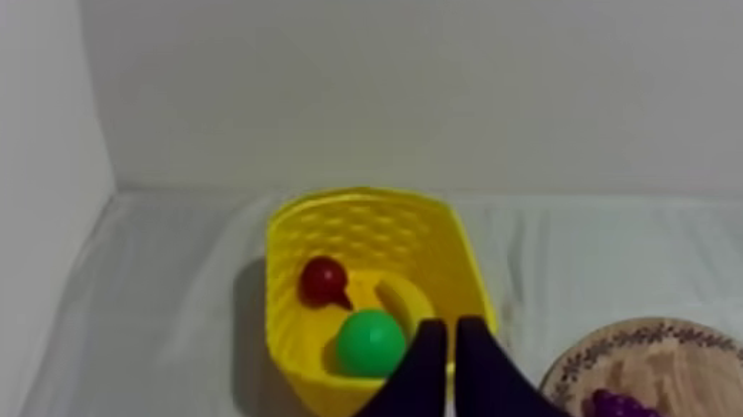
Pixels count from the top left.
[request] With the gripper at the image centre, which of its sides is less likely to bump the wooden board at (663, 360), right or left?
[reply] left
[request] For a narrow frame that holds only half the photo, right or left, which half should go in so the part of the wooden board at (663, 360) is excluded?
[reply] left
